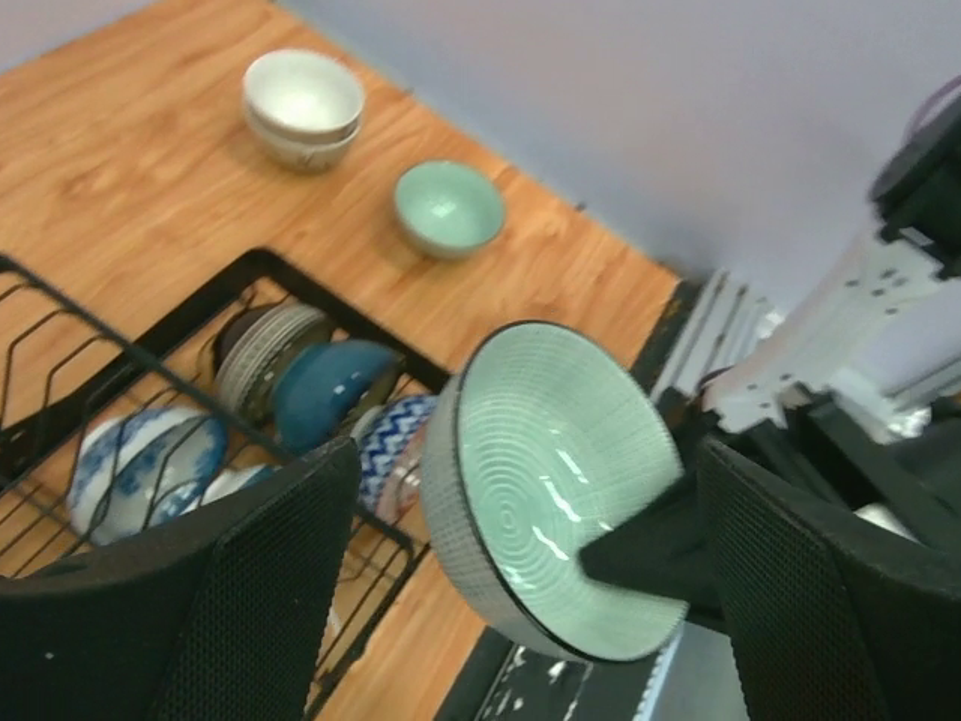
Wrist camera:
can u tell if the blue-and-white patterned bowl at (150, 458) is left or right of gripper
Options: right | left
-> left
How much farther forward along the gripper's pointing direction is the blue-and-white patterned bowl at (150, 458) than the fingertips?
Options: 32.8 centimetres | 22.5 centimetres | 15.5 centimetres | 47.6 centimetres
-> 15.5 centimetres
